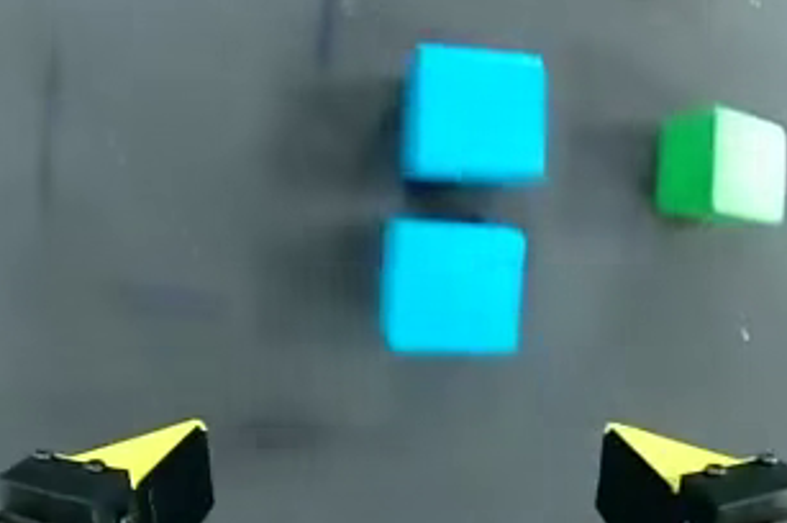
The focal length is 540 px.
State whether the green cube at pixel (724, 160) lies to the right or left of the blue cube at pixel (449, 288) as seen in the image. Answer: right
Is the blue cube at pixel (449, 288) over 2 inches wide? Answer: nope
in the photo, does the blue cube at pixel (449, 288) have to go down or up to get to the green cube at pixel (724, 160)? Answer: up
